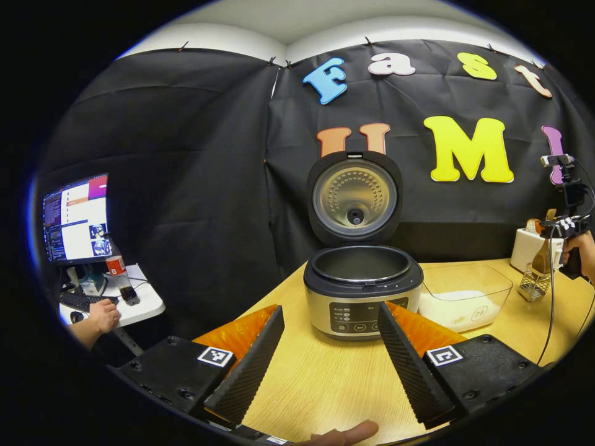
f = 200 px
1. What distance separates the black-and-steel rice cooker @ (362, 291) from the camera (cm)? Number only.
25.0
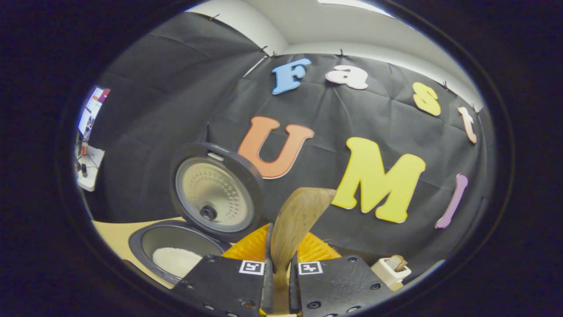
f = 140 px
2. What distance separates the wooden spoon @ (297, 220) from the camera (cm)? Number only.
8.1
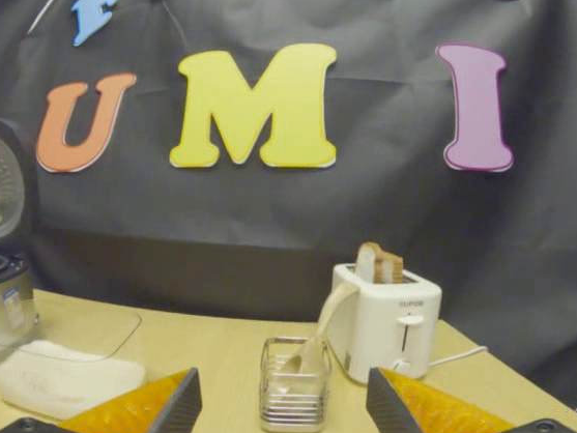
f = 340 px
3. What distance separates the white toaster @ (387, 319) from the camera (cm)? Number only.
41.1
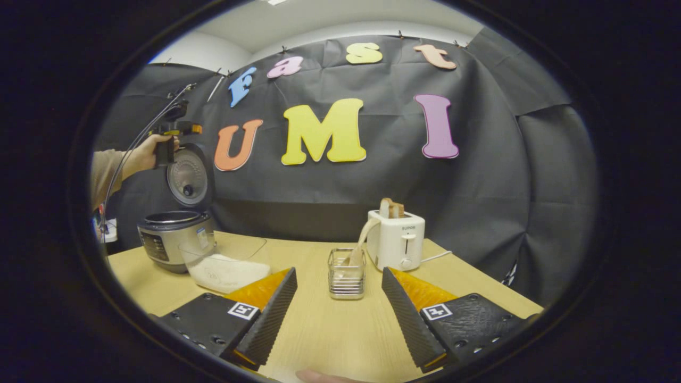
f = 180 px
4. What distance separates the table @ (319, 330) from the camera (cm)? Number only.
20.8
